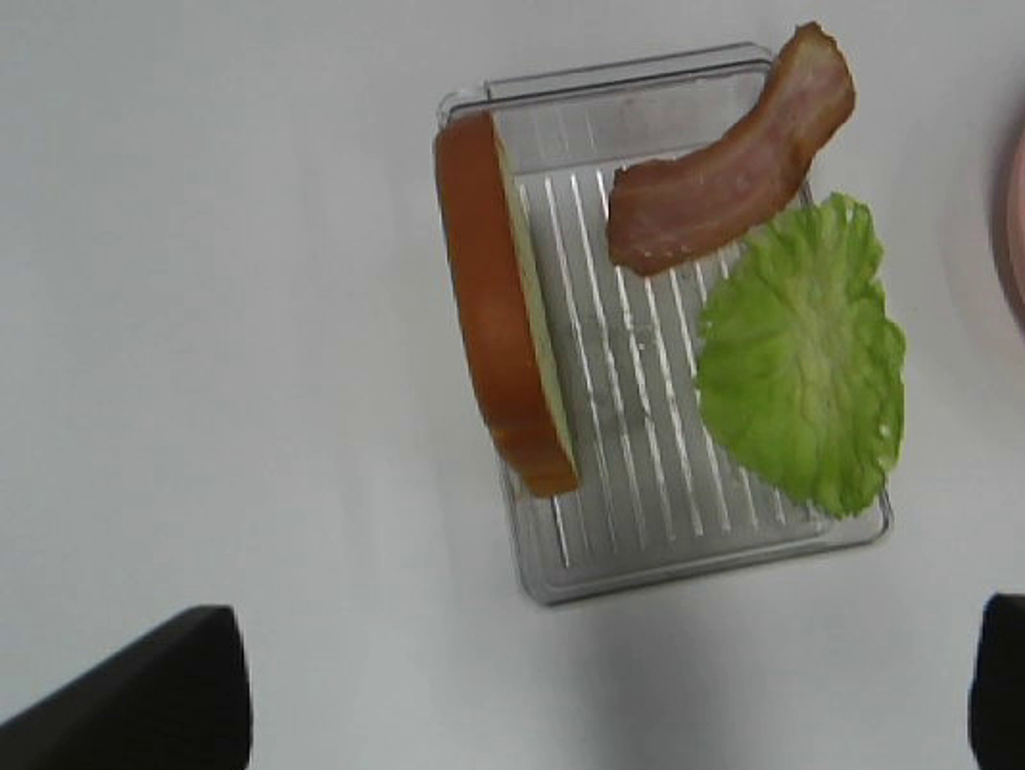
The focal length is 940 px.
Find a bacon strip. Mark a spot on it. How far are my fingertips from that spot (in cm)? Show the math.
Where the fingertips would meet: at (609, 668), depth ~ 12.1 cm
Bacon strip: at (676, 210), depth ~ 39.9 cm
Ahead = object depth - fingertip depth = 39.9 - 12.1 = 27.8 cm
Right of the fingertips ~ 2.8 cm
Down from the fingertips ~ -12.0 cm
Distance = sqrt(ahead**2 + right**2 + down**2) = sqrt(27.8**2 + 2.8**2 + (-12.0)**2) = 30.4 cm
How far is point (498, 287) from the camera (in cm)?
23.6
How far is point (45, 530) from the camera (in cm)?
36.5
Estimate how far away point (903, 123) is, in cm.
42.1
